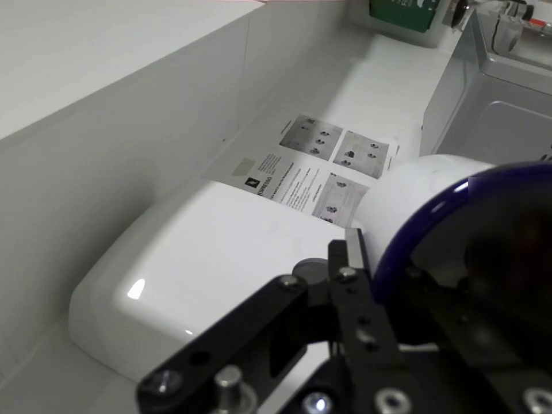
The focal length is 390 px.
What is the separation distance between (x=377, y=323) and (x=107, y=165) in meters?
0.421

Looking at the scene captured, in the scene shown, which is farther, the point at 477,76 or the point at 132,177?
the point at 477,76

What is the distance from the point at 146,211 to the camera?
49.9cm

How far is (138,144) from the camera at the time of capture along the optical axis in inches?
19.61

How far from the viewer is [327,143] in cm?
93.6

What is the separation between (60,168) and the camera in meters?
0.377

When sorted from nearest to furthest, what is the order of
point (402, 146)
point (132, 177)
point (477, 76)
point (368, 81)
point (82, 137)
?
1. point (82, 137)
2. point (132, 177)
3. point (477, 76)
4. point (402, 146)
5. point (368, 81)

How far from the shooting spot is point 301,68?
124.8cm

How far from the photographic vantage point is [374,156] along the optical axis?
36.64 inches

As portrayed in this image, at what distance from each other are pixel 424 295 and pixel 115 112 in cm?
39.7

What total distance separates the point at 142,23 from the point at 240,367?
1.781 feet

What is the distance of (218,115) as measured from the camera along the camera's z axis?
736 millimetres

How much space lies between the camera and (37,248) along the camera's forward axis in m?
0.396

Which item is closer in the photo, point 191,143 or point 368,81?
point 191,143

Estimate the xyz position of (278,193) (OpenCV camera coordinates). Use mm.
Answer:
(6, -26, 762)

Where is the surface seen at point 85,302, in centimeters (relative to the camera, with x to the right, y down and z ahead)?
(-20.0, 10.0, 41.7)

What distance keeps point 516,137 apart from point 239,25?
0.499m
